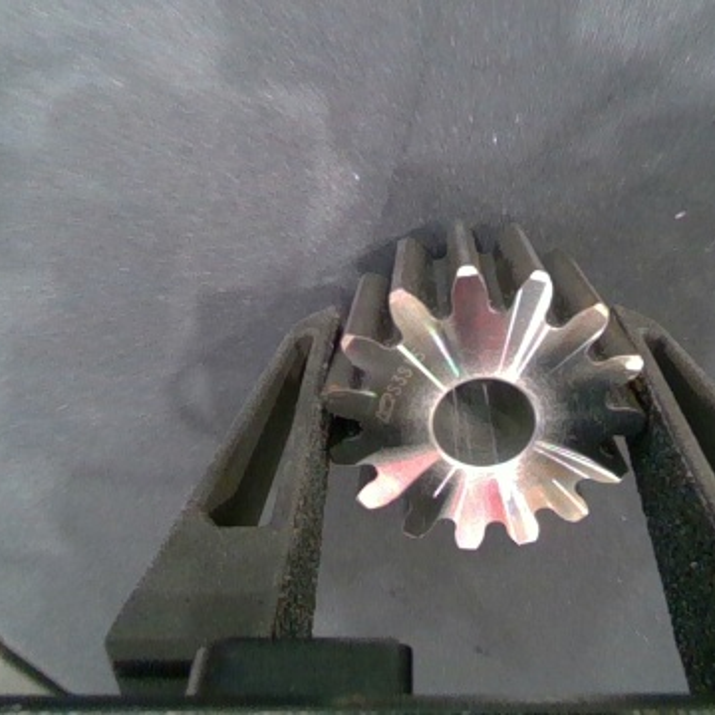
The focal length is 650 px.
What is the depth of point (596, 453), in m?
0.103
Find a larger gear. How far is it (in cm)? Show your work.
Pixel: (475, 388)
Edge pixels: (454, 521), (515, 227)
Apparent span = √((515 − 454)² + (521 − 227)²) = 300 px
True span ≈ 5.3 cm
Depth = focal length × true span / apparent span = 650 × 5.3 / 300 = 11.5 cm
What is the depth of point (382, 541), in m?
0.167
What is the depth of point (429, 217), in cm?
12.5
